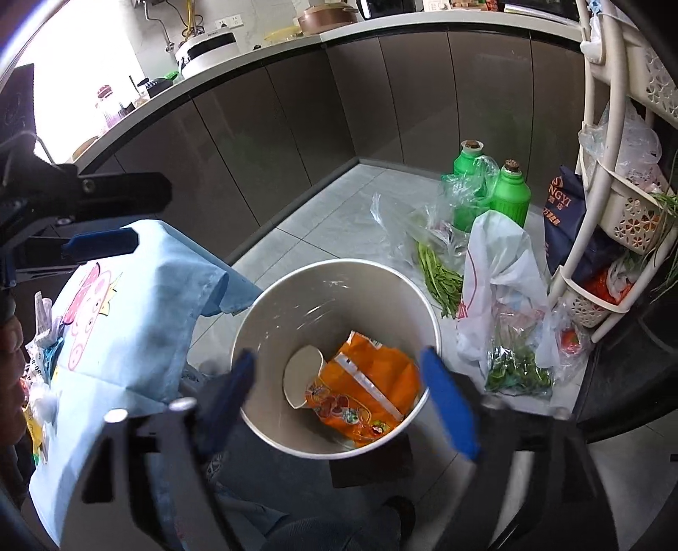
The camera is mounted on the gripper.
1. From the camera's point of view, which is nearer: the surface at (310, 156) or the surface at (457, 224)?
the surface at (457, 224)
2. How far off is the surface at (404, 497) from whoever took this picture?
46.0 cm
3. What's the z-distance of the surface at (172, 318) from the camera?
18.2 cm
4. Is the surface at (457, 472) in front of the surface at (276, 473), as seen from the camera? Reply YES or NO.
YES
